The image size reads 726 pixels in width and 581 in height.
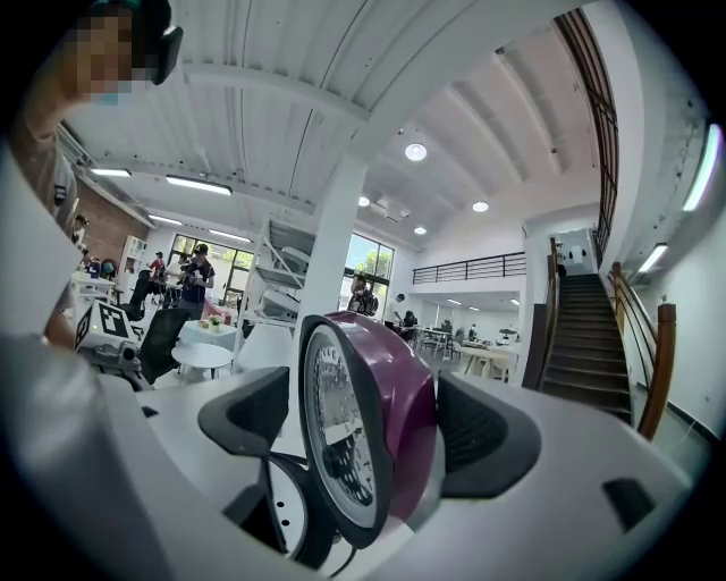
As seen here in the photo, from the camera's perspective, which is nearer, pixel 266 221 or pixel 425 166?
pixel 266 221

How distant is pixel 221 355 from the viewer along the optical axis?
1131 mm

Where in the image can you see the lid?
(399, 396)

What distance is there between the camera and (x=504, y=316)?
549.7 cm

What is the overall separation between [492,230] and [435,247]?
2.605m

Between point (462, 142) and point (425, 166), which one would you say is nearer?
point (462, 142)

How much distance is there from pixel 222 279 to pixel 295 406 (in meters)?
6.355

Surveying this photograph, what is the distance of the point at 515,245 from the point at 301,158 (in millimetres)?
6645

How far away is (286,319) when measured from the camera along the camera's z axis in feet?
4.683

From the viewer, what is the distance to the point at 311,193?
8.222 feet

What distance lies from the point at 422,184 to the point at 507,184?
10.531ft

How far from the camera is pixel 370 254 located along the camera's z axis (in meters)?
7.877

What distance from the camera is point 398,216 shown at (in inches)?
257.18

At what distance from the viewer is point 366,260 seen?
7824 millimetres

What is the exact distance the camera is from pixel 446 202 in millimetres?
6335

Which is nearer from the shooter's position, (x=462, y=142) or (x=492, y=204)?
(x=462, y=142)

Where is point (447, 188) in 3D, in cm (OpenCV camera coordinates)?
(325.4, -380.3, 560.0)

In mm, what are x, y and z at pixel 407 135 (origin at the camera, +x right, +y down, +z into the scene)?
(1307, -4378, 3849)
